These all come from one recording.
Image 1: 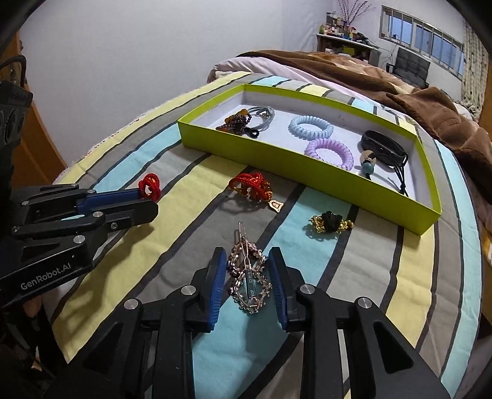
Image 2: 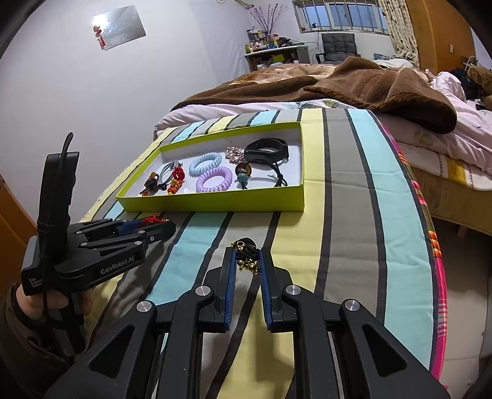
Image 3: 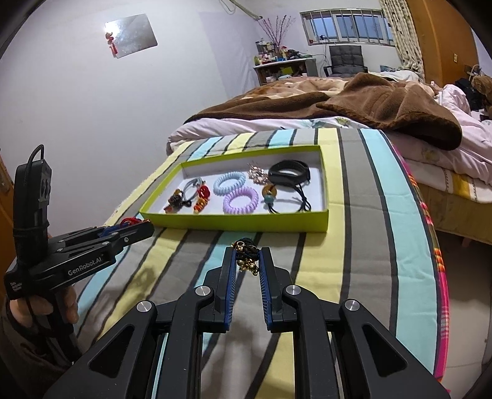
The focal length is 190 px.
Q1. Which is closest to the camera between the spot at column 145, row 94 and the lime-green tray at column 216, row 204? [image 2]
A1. the lime-green tray at column 216, row 204

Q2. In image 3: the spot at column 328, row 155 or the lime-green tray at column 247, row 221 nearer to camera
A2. the lime-green tray at column 247, row 221

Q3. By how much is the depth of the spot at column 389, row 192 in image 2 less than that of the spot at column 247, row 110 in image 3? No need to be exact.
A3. 60 cm

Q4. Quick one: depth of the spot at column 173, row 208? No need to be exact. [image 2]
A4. 23 cm

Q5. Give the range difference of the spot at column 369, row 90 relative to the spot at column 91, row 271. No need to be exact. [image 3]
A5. 42 cm

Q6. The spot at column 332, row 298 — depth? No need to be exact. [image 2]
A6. 12 cm

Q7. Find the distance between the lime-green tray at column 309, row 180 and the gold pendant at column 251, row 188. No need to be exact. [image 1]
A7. 5 cm

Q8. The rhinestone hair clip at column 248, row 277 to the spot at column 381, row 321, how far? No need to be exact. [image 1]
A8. 8 cm

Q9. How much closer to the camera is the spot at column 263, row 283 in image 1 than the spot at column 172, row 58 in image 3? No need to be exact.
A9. 111 cm

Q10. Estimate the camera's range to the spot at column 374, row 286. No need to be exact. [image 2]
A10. 11 cm

